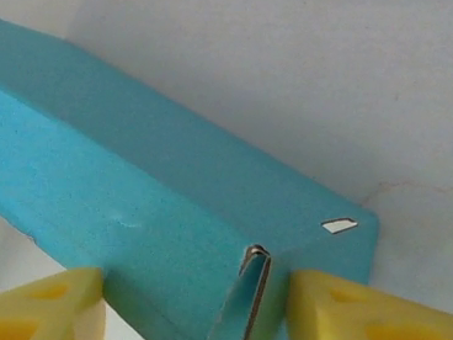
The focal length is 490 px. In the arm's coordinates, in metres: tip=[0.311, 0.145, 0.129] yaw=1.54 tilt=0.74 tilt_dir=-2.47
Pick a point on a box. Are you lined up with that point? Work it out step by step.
Box: pixel (124, 184)
Spot straight below the gripper: (199, 292)
Offset right in the image ≈ -0.013 m
Offset up in the image ≈ 0.021 m
Image right, in the arm's axes = (cos(yaw), sin(yaw)) = (cos(1.54), sin(1.54)) = (0.031, 1.000)
Image up, in the arm's axes = (-sin(yaw), cos(yaw)) = (-1.000, 0.031)
Move = offset right × image right + offset up × image up = -0.013 × (0.031, 1.000) + 0.021 × (-1.000, 0.031) = (-0.021, -0.012) m
New position = tip + move = (0.311, 0.145) + (-0.021, -0.012) = (0.290, 0.133) m
Length of the move = √((-0.021)² + (-0.012)²) = 0.024 m
Lined up (within 0.02 m)? 0.024 ≥ 0.02, so no
